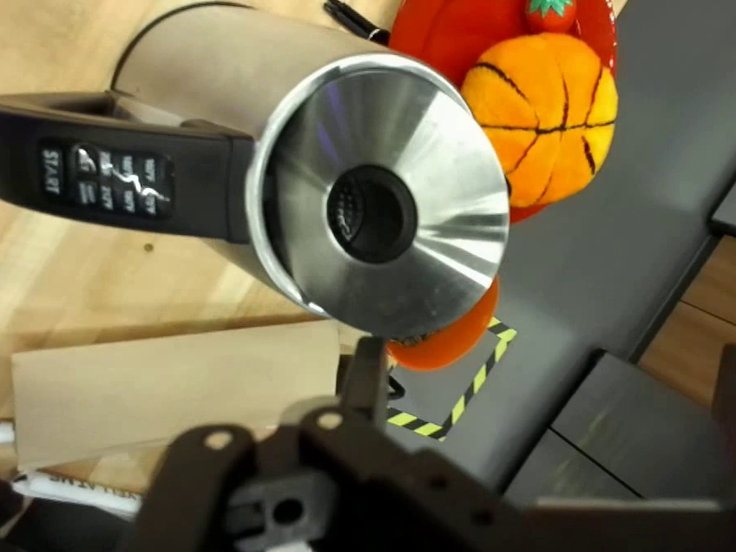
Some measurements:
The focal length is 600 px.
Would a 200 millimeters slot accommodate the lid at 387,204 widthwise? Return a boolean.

true

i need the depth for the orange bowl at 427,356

approx. 568 millimeters

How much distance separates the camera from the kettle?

approx. 231 millimeters

